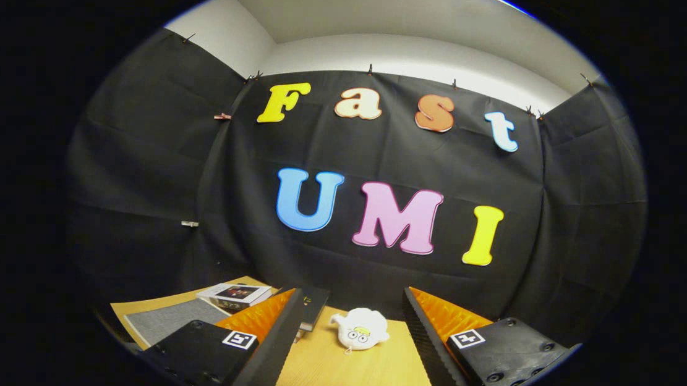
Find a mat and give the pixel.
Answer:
(170, 320)

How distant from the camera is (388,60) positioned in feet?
3.41

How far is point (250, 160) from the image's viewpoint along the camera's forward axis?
1.05 m

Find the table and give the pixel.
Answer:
[328,366]

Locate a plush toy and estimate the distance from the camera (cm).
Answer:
(360,329), 45.4 cm

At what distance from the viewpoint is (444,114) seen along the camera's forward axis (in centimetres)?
87.7

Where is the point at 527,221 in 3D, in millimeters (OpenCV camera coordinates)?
(915, 142, 696)

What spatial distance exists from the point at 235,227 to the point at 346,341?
884 millimetres

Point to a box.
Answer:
(235,294)

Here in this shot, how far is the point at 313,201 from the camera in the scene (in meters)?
0.95

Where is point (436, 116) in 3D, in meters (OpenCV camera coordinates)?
(0.457, -0.456, 0.885)

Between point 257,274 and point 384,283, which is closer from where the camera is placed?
point 384,283

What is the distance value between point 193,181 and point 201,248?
464 millimetres

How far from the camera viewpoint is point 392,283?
787 mm

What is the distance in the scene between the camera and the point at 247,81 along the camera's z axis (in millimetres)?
1234

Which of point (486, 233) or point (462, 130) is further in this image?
point (462, 130)

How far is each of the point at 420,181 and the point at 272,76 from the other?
1304mm

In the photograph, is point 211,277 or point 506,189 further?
point 211,277

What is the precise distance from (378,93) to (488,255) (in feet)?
3.61

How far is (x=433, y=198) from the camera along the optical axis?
0.83 metres

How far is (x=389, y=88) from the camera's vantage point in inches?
38.04
